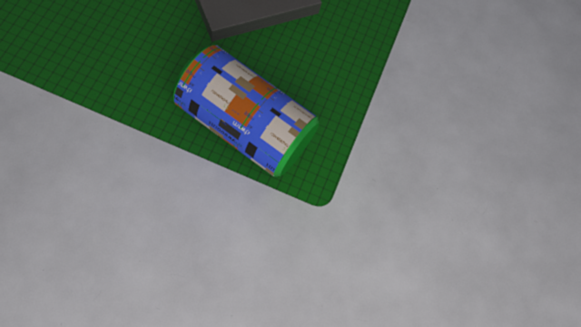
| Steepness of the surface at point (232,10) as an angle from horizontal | 0° |
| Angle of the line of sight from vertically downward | 23° |
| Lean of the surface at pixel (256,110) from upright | 76° |
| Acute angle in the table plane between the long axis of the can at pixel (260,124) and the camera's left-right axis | 36° |
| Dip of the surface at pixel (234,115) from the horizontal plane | 40° |
